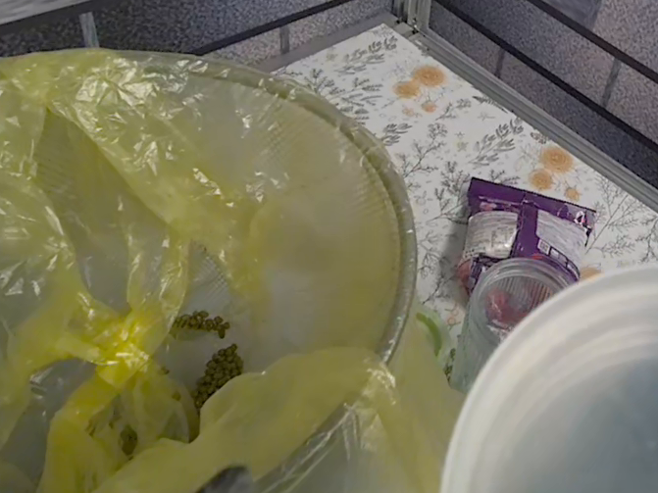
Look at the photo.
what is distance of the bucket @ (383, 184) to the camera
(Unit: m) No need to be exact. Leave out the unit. 0.34
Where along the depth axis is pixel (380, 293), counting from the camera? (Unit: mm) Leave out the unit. 316
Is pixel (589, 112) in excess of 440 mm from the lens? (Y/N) Y
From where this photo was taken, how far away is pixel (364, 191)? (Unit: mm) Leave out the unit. 345
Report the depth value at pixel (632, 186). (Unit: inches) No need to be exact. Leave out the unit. 29
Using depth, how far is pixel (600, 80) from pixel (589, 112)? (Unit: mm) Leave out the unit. 48
